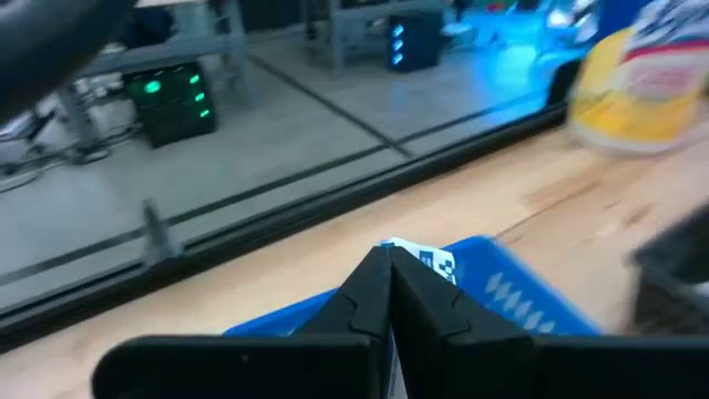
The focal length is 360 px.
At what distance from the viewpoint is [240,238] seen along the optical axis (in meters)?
0.283

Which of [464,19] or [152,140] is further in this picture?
[464,19]

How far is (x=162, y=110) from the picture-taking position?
100.65 inches

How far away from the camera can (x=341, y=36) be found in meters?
3.494

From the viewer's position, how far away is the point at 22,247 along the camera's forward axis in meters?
1.789

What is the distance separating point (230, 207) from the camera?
6.188 ft

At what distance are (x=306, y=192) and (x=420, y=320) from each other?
75.72 inches

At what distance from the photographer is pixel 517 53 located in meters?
3.925

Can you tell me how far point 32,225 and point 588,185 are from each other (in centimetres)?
256.2

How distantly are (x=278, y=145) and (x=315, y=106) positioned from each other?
694 millimetres

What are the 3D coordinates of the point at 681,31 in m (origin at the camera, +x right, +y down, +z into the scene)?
(0.285, -0.150, 0.312)

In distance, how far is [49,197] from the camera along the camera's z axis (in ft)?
7.054

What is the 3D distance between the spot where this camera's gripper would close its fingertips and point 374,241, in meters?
0.189

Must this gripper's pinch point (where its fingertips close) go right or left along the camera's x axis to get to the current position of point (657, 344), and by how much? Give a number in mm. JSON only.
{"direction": "right", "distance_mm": 19}

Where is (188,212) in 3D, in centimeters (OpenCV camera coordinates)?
(-88.5, 4.9, 188.3)

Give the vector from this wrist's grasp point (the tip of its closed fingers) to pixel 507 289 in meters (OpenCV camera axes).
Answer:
(0.068, 0.026, 0.074)

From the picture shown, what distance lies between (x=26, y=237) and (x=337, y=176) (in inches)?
65.54

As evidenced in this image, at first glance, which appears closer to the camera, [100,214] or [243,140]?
[100,214]

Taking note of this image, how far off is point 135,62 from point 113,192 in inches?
36.25

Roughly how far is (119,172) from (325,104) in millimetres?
1585

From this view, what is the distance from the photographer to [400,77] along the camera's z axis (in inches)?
136.64

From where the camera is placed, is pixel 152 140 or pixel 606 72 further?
pixel 152 140

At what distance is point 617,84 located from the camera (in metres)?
0.359

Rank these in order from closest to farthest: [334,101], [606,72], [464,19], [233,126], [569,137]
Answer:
1. [606,72]
2. [569,137]
3. [233,126]
4. [334,101]
5. [464,19]

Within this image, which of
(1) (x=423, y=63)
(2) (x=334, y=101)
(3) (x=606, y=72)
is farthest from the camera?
(1) (x=423, y=63)

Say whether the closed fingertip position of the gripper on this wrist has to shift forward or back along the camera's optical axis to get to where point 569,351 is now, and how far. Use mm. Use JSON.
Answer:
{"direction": "back", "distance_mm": 75}

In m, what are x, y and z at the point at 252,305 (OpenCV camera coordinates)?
(-0.074, 0.072, 0.252)
